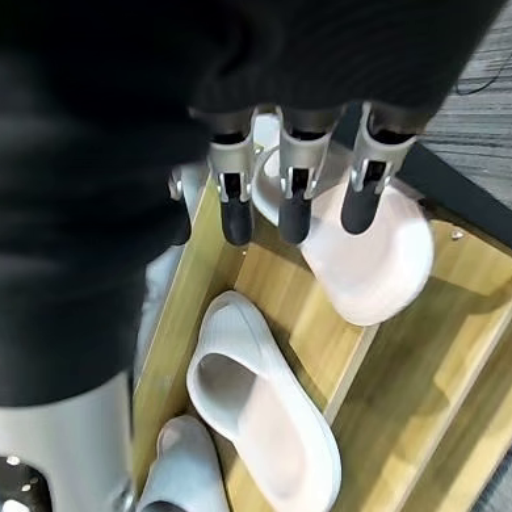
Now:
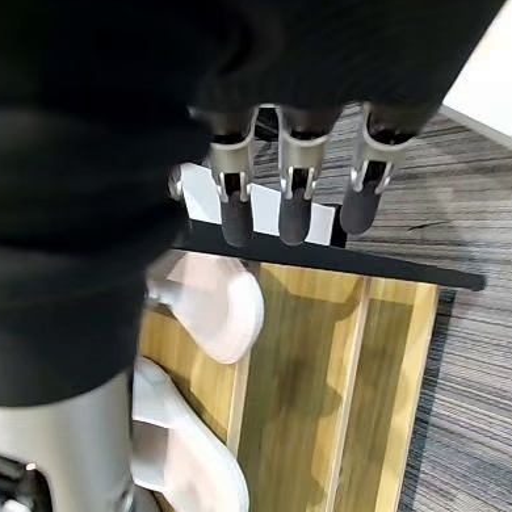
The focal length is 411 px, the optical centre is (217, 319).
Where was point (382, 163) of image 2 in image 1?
on the gripper
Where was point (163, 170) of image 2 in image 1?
on the gripper
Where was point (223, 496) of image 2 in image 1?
[313, 468]
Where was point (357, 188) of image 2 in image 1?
on the gripper
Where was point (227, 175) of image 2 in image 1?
on the gripper
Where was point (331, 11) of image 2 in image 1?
on the gripper
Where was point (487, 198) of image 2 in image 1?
out of view
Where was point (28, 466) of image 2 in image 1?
on the gripper
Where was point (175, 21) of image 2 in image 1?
on the gripper
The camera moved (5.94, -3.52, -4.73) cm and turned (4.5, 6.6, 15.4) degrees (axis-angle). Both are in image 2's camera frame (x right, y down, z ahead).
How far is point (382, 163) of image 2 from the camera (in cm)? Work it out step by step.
Same point in image 1: it moves with the camera, so can't triangulate
Depth ~ 12.2 cm
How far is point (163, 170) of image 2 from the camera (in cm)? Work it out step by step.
Same point in image 1: it moves with the camera, so can't triangulate
Depth ~ 5.5 cm
